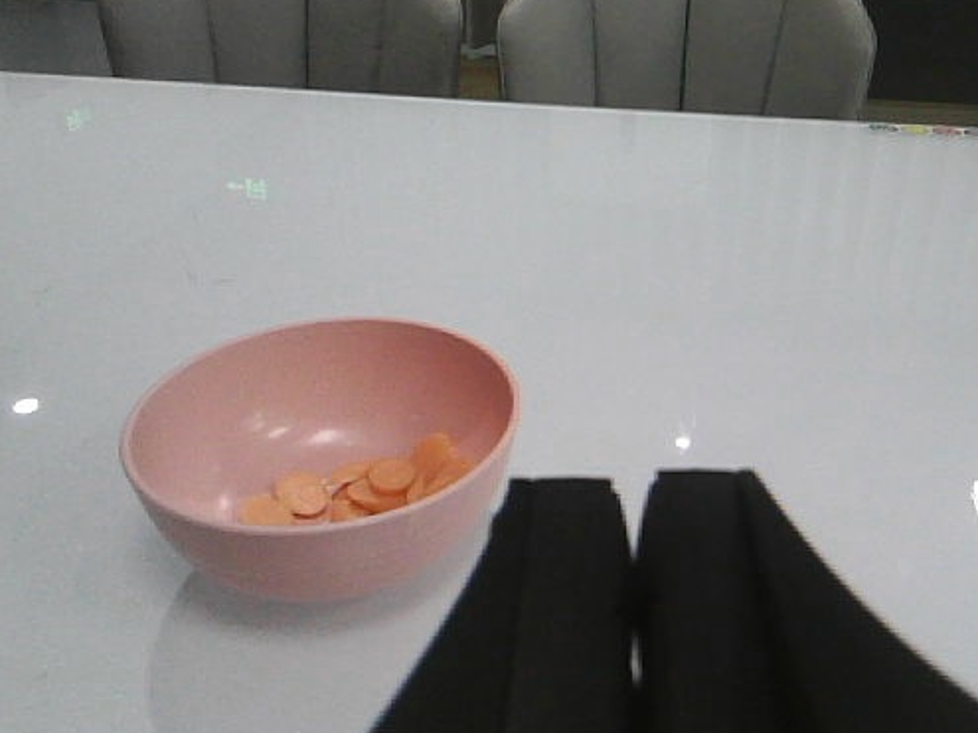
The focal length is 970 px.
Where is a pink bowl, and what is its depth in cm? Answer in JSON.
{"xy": [325, 394], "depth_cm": 41.0}
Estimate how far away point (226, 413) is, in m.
0.39
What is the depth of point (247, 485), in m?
0.38
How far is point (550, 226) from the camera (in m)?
0.66
